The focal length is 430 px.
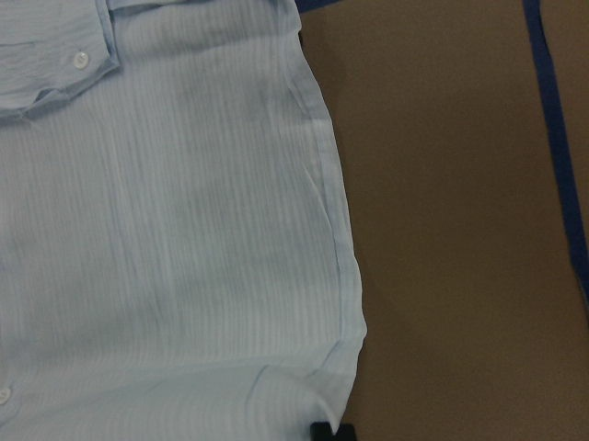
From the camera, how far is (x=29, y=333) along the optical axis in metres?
0.335

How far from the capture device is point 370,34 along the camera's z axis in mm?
270

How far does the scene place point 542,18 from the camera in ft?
0.810

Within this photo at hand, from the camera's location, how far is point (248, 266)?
29.2 cm

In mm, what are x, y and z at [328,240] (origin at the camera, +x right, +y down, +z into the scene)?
(21, 14, 279)

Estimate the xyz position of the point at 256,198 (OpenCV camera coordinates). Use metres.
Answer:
(-0.027, -0.014, 0.288)

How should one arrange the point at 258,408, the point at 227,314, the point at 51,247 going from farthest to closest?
the point at 51,247 → the point at 227,314 → the point at 258,408

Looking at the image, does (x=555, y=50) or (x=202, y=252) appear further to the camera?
(x=202, y=252)

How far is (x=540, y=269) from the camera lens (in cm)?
25.1

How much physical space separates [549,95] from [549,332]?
0.139 meters

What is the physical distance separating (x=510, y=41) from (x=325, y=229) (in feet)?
0.517

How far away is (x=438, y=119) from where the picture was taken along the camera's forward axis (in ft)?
0.859

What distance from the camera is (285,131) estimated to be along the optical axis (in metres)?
0.281

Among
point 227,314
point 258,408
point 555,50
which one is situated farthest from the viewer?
point 227,314

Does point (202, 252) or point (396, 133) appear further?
point (202, 252)

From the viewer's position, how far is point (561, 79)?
245 millimetres

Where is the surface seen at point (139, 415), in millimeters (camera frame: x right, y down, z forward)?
(-83, 105, 226)

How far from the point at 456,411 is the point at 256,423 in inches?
5.78

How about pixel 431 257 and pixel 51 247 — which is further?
pixel 51 247

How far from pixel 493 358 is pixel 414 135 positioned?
14.5 cm

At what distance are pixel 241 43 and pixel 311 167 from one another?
3.83 inches

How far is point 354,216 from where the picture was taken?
275 mm

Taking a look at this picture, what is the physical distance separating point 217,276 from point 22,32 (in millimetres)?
240
